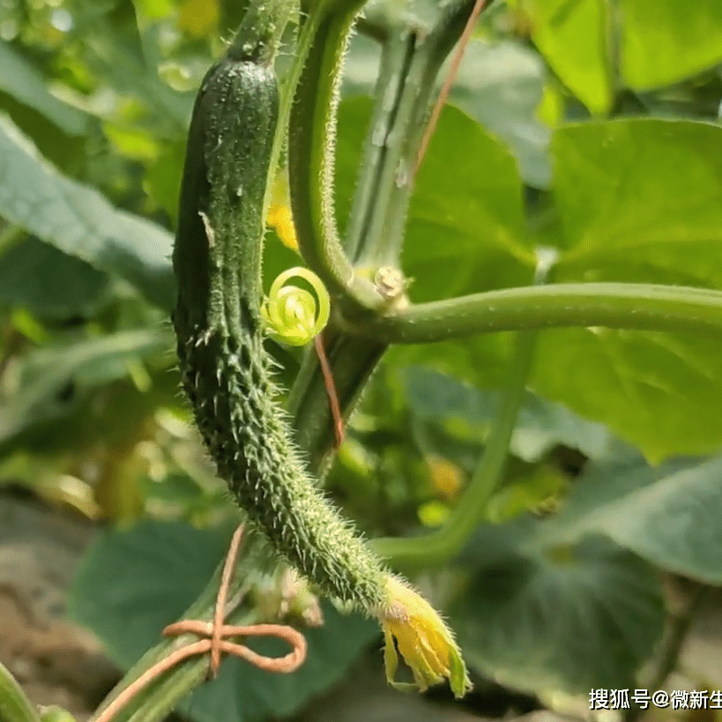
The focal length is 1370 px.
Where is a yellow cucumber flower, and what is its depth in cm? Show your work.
Position in the image: (420, 642)
Endpoints: (387, 584), (457, 696)
Apparent span = sqrt((457 - 387)^2 + (696 - 584)^2) = 132 px
True span: about 2.8 cm
Distance = focal length * true span / apparent span = 1370 * 2.8 / 132 = 29.1 cm
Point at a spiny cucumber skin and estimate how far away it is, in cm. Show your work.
Position in the image: (237, 337)
Endpoints: (205, 78), (324, 591)
Apparent span = sqrt((324 - 205)^2 + (591 - 78)^2) = 527 px
True span: about 10.0 cm
Distance = focal length * true span / apparent span = 1370 * 10.0 / 527 = 26.0 cm
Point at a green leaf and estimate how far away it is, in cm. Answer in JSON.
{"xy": [35, 187], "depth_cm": 38.1}
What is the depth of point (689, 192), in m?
0.35
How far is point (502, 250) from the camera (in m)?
0.40
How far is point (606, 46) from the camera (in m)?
0.47
